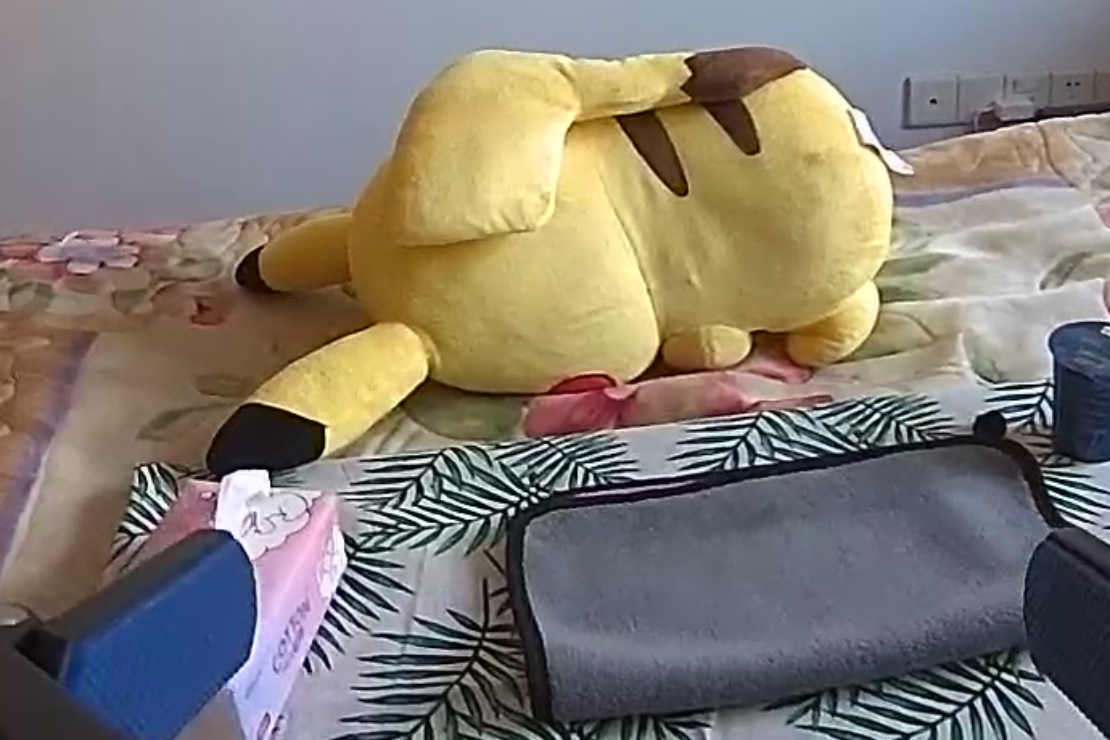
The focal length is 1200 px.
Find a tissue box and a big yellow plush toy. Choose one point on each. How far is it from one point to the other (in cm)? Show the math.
Tissue box: at (293, 531), depth ≈ 56.6 cm
Big yellow plush toy: at (560, 219), depth ≈ 78.8 cm
Offset across the image ≈ 20.0 cm
Depth offset = 78.8 − 56.6 = 22.2 cm
Distance = √(offset across the image² + depth offset²) = √(20.0² + 22.2²) = 29.9 cm
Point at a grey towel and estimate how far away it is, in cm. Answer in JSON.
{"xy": [864, 568], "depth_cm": 59.1}
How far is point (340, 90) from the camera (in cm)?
179.1
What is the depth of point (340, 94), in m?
1.791
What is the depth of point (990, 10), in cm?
183.7
